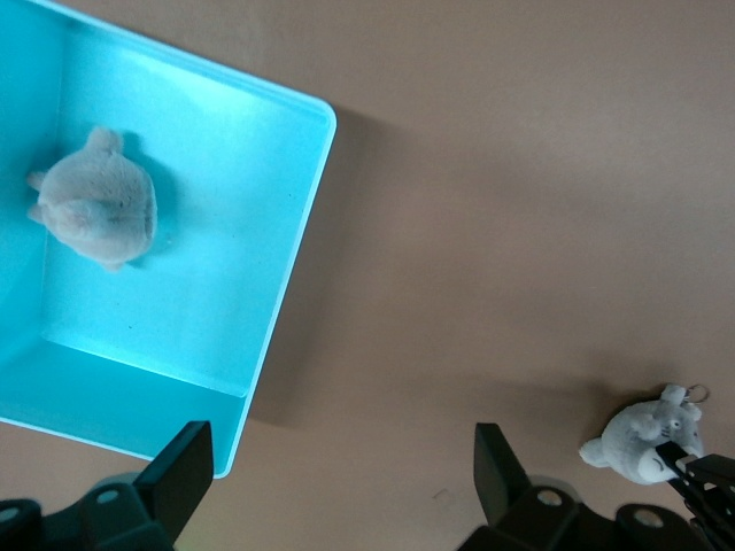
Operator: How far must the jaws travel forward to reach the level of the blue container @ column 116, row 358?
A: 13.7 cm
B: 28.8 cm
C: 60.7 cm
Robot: B
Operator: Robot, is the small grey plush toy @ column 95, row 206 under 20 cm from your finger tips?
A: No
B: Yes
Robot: A
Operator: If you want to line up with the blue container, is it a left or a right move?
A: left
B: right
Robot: A
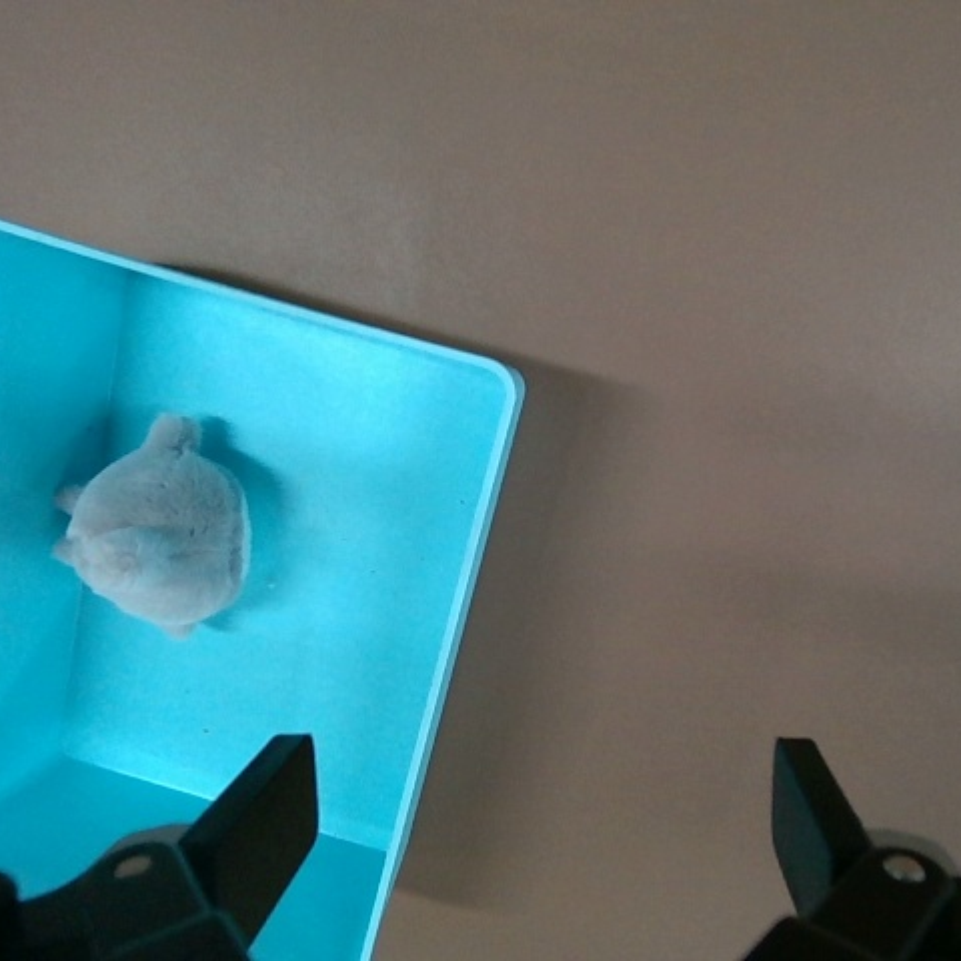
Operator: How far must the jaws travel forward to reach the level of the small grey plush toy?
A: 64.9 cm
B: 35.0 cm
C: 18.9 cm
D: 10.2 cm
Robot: C
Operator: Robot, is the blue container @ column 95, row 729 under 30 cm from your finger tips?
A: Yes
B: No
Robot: B
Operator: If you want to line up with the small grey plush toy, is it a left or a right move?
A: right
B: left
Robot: B
